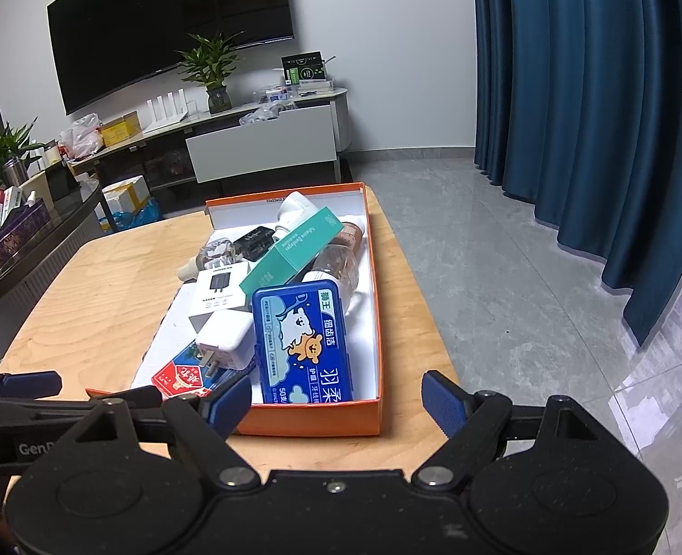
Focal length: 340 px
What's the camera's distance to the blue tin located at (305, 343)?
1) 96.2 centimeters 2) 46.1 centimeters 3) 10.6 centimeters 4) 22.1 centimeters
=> 4
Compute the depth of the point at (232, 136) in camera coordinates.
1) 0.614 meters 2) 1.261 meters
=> 2
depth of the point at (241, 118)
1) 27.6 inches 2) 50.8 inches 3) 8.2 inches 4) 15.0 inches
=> 2
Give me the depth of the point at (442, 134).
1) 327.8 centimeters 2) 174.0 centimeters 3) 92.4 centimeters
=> 2
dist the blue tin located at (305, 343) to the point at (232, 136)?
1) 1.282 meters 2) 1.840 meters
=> 1
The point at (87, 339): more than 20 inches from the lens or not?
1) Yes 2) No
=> 2
